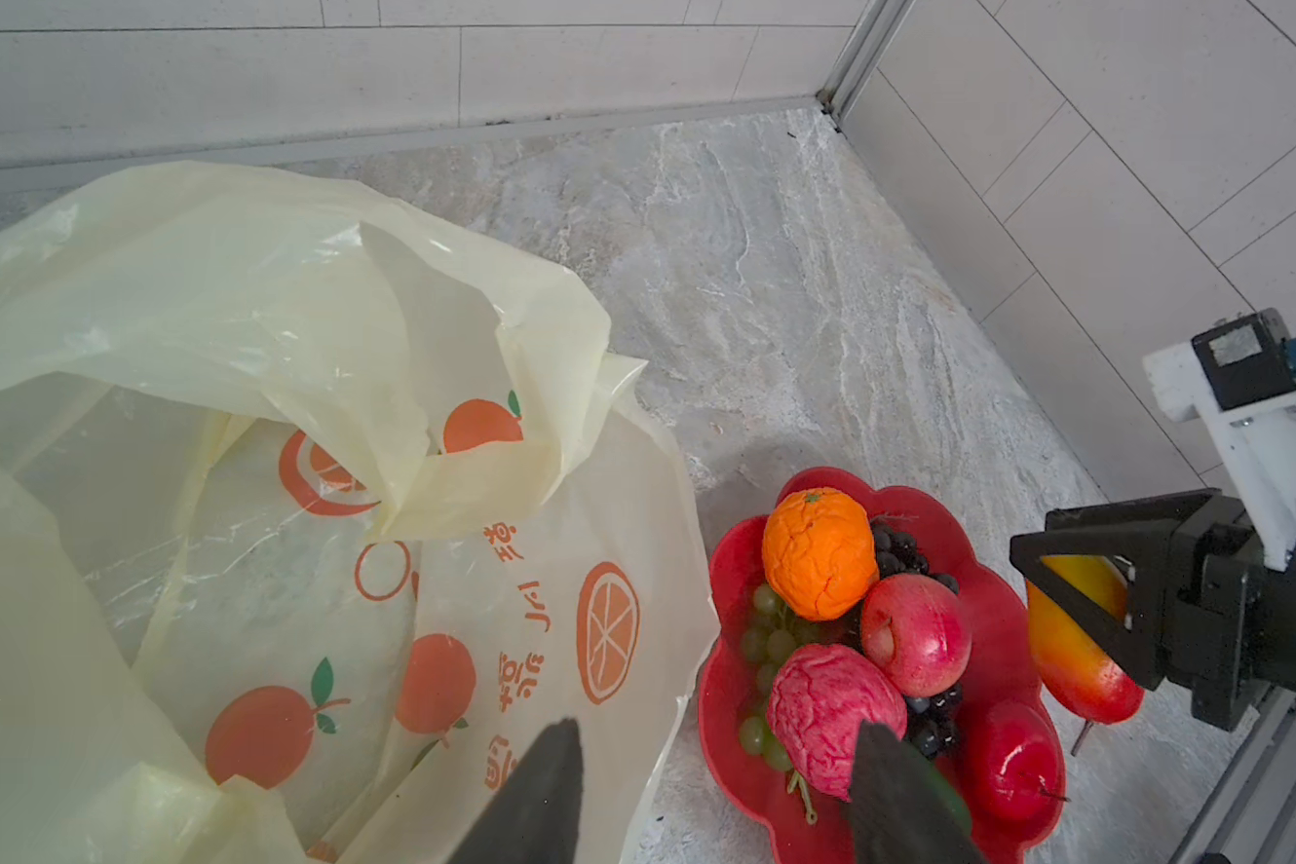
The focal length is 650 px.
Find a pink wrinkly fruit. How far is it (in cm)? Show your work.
Pixel: (833, 692)
Edge pixels: (791, 758), (873, 666)
Size in the image = √((873 − 791)² + (758 − 666)²) = 123 px
Actual size ≈ 6.1 cm
Distance from the camera = focal length × actual size / size in the image = 650 × 6.1 / 123 = 32.2 cm
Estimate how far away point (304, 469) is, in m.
0.38
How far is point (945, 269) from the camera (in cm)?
79.2
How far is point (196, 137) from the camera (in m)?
0.47
